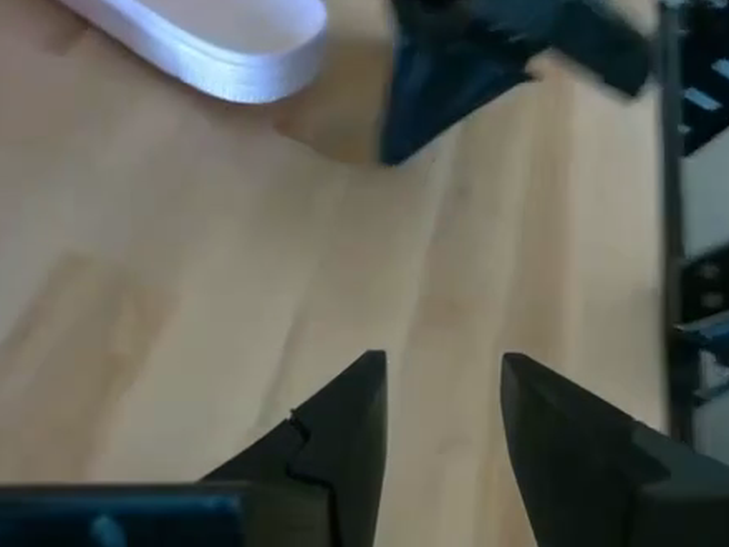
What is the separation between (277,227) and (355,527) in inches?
7.49

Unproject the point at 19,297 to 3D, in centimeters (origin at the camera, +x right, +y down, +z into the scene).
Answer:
(-12.3, 0.9, 19.8)

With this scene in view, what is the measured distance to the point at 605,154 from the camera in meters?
0.366

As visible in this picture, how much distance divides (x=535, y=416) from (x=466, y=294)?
0.619ft

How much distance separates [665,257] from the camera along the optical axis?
33.3 cm

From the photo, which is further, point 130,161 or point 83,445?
point 130,161

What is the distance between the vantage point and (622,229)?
1.104 feet

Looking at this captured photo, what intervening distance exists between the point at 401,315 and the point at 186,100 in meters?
0.145

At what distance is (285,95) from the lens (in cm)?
26.4

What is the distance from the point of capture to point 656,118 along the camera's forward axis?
0.410 metres

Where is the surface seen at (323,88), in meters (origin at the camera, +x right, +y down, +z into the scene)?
(-0.022, -0.101, 0.296)

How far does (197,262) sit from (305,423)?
168mm

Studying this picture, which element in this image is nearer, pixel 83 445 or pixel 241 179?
pixel 83 445

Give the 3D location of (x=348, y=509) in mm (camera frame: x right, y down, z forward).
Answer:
(-2, 28, 64)

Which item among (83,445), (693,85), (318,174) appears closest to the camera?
(83,445)

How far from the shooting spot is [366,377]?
9.1cm

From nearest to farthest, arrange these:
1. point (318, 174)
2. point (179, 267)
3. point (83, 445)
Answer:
point (83, 445) → point (179, 267) → point (318, 174)

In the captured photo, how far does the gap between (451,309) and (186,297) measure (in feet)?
0.402

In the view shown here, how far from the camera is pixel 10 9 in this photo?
248 millimetres

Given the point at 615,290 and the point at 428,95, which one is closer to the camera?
the point at 428,95

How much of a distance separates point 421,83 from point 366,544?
0.616 ft

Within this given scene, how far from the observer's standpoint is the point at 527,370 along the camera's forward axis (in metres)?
0.095

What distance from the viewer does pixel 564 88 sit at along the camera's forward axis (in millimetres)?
381
